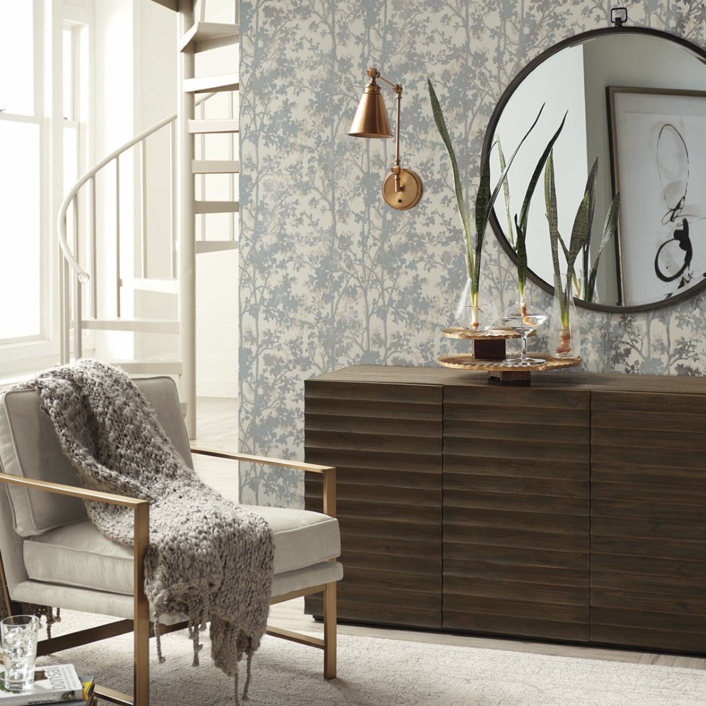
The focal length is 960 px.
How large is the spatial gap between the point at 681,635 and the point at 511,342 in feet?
3.62

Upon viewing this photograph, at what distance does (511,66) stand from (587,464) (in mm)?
1386

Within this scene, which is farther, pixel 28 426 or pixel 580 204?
pixel 580 204

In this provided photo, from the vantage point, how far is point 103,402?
2.56 meters

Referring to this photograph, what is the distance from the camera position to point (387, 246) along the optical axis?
3.44m

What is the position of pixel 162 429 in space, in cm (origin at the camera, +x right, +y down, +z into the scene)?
(-53, 21, 269)

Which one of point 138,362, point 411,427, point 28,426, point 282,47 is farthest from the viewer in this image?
point 138,362

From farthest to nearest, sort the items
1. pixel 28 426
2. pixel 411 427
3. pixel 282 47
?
pixel 282 47 → pixel 411 427 → pixel 28 426

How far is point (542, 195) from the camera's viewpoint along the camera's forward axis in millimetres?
3258

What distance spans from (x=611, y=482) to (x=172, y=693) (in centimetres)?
136

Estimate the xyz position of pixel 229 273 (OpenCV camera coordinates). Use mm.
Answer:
(-948, -611, 7359)

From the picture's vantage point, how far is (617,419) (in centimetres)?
278

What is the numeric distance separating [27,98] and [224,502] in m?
4.36

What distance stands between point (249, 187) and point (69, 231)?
3.38m

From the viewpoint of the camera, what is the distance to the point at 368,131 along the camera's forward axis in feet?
10.3

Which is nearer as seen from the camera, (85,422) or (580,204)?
(85,422)

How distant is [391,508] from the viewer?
298cm

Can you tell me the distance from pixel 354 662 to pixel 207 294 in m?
5.02

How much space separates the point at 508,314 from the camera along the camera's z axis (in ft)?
10.4

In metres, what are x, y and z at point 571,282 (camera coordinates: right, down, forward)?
(0.72, -0.23, 3.18)

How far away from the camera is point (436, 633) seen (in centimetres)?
297

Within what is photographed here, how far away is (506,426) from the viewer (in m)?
2.87

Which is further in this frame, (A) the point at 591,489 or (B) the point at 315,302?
(B) the point at 315,302
